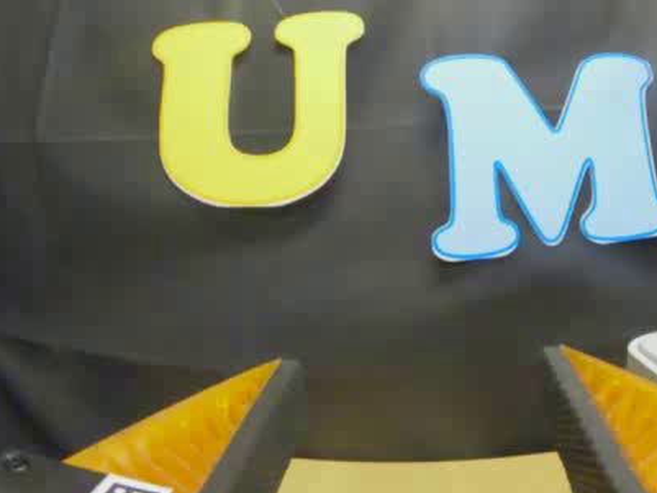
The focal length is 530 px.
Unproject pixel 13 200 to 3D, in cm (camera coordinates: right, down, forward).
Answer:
(-59.4, -5.9, 85.9)

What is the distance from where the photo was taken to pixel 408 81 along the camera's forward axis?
2.515 ft

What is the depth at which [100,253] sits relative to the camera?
2.755 ft

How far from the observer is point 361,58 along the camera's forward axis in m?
0.780

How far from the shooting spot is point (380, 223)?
76.7 cm

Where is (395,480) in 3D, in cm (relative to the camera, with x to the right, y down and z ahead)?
(8.3, 41.0, 72.0)

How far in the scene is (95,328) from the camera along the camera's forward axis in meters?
0.865

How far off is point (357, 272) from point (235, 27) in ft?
1.607

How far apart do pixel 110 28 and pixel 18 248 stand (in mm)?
491

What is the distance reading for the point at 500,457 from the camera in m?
0.774

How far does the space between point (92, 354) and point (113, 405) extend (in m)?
0.118

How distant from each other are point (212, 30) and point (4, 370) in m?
0.884

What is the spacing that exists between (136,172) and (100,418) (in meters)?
0.545

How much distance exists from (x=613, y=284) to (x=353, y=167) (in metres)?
0.454

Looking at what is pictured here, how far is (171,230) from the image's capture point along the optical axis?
2.671 feet

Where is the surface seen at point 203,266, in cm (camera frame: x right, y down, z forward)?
(-19.6, 4.1, 81.2)

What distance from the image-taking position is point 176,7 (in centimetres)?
81.3

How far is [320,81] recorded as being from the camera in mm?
772
